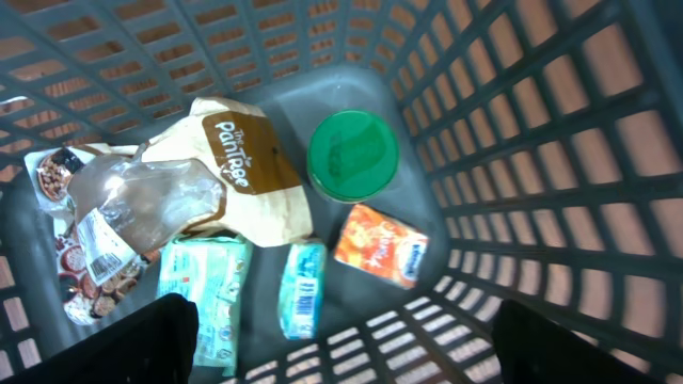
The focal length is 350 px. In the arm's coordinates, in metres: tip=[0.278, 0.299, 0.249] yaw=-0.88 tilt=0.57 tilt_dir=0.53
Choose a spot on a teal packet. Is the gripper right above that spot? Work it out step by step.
Teal packet: pixel (302, 286)
Spot straight below the gripper: (317, 259)
Error right in the image ≈ -0.012 m
Error up in the image ≈ -0.021 m
Image right, in the arm's axes = (cos(yaw), sin(yaw)) = (cos(-0.88), sin(-0.88)) = (0.637, -0.771)
Image up, in the arm's axes = (-sin(yaw), cos(yaw)) = (0.771, 0.637)
Move = error right · image right + error up · image up = -0.012 · (0.637, -0.771) + (-0.021) · (0.771, 0.637) = (-0.024, -0.004) m
New position = tip + move = (0.278, 0.299) + (-0.024, -0.004) = (0.254, 0.295) m
Length of the move = √((-0.024)² + (-0.004)²) = 0.024 m
Lined up (within 0.02 m)? 0.024 ≥ 0.02, so no
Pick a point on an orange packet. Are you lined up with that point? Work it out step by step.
Orange packet: pixel (380, 246)
Spot straight below the gripper: (317, 259)
Error right in the image ≈ 0.054 m
Error up in the image ≈ 0.009 m
Image right, in the arm's axes = (cos(yaw), sin(yaw)) = (cos(-0.88), sin(-0.88)) = (0.637, -0.771)
Image up, in the arm's axes = (-sin(yaw), cos(yaw)) = (0.771, 0.637)
Move = error right · image right + error up · image up = 0.054 · (0.637, -0.771) + 0.009 · (0.771, 0.637) = (0.041, -0.036) m
New position = tip + move = (0.278, 0.299) + (0.041, -0.036) = (0.319, 0.263) m
Length of the move = √(0.041² + (-0.036)²) = 0.055 m
Lined up (within 0.02 m)? 0.055 ≥ 0.02, so no
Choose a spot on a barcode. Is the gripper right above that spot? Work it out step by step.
Barcode: pixel (105, 265)
Spot straight below the gripper: (317, 259)
Error right in the image ≈ -0.159 m
Error up in the image ≈ -0.006 m
Image right, in the arm's axes = (cos(yaw), sin(yaw)) = (cos(-0.88), sin(-0.88)) = (0.637, -0.771)
Image up, in the arm's axes = (-sin(yaw), cos(yaw)) = (0.771, 0.637)
Move = error right · image right + error up · image up = -0.159 · (0.637, -0.771) + (-0.006) · (0.771, 0.637) = (-0.106, 0.119) m
New position = tip + move = (0.278, 0.299) + (-0.106, 0.119) = (0.172, 0.418) m
Length of the move = √((-0.106)² + 0.119²) = 0.159 m
Lined up (within 0.02 m)? 0.159 ≥ 0.02, so no
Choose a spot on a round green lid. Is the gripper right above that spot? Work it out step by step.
Round green lid: pixel (354, 145)
Spot straight below the gripper: (317, 259)
Error right in the image ≈ 0.023 m
Error up in the image ≈ 0.082 m
Image right, in the arm's axes = (cos(yaw), sin(yaw)) = (cos(-0.88), sin(-0.88)) = (0.637, -0.771)
Image up, in the arm's axes = (-sin(yaw), cos(yaw)) = (0.771, 0.637)
Move = error right · image right + error up · image up = 0.023 · (0.637, -0.771) + 0.082 · (0.771, 0.637) = (0.078, 0.035) m
New position = tip + move = (0.278, 0.299) + (0.078, 0.035) = (0.356, 0.334) m
Length of the move = √(0.078² + 0.035²) = 0.085 m
Lined up (within 0.02 m)? 0.085 ≥ 0.02, so no
